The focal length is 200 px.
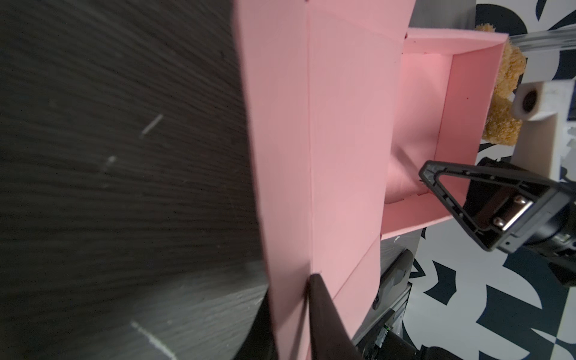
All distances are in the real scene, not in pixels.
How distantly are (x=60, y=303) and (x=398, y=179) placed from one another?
266 mm

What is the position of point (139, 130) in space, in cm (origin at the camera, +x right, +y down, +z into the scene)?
(-5.5, -1.4, 7.1)

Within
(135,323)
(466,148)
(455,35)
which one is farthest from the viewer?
(466,148)

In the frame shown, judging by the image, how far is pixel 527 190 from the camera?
15.2 cm

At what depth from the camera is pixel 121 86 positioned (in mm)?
65

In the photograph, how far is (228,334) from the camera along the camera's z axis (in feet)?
0.401

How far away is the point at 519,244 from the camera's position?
0.172m

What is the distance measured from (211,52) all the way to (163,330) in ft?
0.383

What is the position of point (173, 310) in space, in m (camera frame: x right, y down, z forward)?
(-0.057, 0.061, 0.094)

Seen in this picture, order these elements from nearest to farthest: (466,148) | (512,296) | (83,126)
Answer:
1. (83,126)
2. (466,148)
3. (512,296)

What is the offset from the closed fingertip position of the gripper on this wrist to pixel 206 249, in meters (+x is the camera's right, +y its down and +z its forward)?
(-0.043, -0.015, 0.005)

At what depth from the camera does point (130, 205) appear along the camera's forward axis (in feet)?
0.241

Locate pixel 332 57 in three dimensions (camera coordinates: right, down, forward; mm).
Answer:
(14, -40, 75)

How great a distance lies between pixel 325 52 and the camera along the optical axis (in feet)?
0.237

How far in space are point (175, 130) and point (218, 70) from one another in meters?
0.030

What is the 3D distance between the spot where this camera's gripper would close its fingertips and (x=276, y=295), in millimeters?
31

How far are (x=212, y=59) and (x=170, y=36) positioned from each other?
0.015 metres

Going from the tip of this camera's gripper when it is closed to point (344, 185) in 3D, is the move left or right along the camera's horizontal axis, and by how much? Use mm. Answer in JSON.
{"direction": "right", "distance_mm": 28}

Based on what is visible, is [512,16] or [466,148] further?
[512,16]

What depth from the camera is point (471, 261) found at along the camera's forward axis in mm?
568

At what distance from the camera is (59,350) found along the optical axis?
0.223ft

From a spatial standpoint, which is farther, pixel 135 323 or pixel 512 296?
pixel 512 296

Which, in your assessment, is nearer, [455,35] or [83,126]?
[83,126]

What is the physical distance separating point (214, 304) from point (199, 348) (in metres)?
0.022

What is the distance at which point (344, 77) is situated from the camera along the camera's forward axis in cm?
8.3

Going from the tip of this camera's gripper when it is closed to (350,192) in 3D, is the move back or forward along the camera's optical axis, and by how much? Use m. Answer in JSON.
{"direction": "forward", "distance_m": 0.025}
